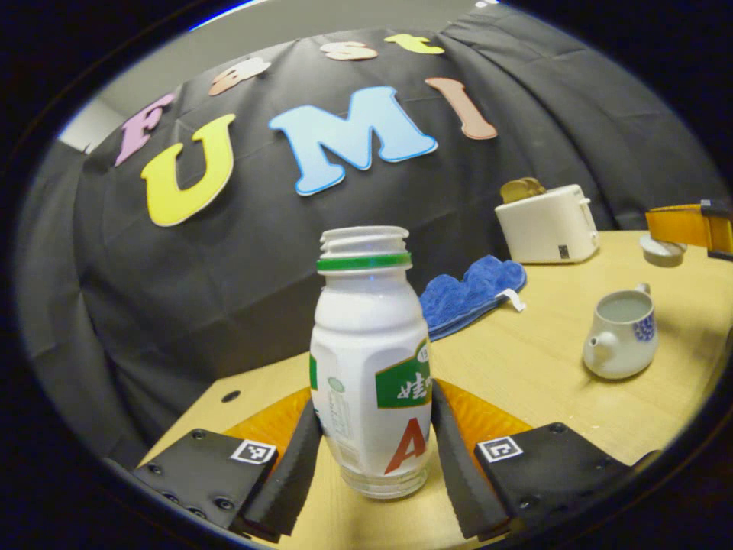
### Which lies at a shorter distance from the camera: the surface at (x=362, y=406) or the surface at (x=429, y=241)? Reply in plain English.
In the comparison between the surface at (x=362, y=406) and the surface at (x=429, y=241), the closer to the camera is the surface at (x=362, y=406).

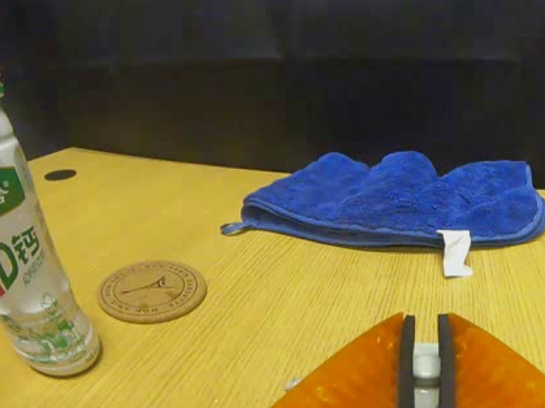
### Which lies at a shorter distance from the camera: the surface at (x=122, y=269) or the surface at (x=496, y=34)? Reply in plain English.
In the comparison between the surface at (x=122, y=269) and the surface at (x=496, y=34), the closer to the camera is the surface at (x=122, y=269).

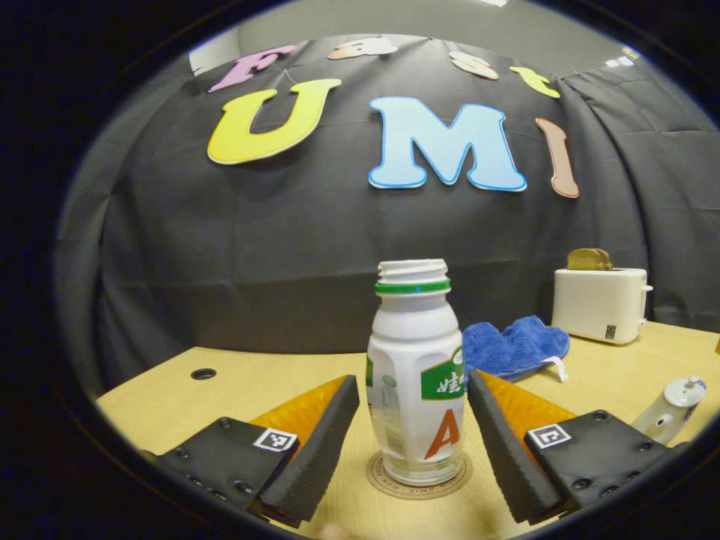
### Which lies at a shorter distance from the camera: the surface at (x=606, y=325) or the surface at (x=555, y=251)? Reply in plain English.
In the comparison between the surface at (x=606, y=325) and the surface at (x=555, y=251), the closer to the camera is the surface at (x=606, y=325).

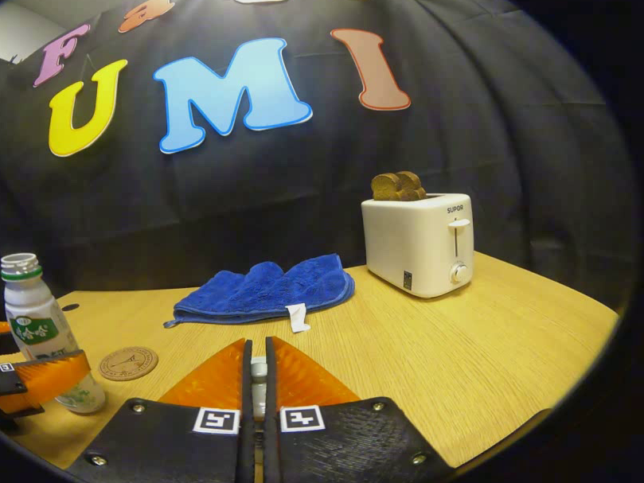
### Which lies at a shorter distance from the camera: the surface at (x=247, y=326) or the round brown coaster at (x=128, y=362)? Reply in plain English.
In the comparison between the surface at (x=247, y=326) and the round brown coaster at (x=128, y=362), the closer to the camera is the round brown coaster at (x=128, y=362).

